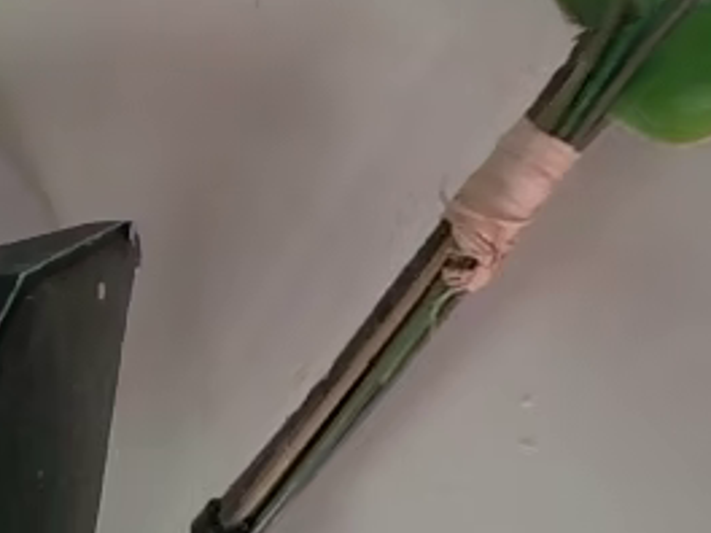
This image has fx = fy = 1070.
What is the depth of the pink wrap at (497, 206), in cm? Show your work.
True size ≈ 1.1 cm
Opposite edges: (466, 183), (523, 225)
Size in the image = √((523 - 466)² + (225 - 183)²) = 71 px
Distance from the camera = focal length × true size / size in the image = 1070 × 1.1 / 71 = 16.6 cm
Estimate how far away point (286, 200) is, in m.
0.196
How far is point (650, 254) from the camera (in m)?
0.185
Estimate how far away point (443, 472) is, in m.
0.183
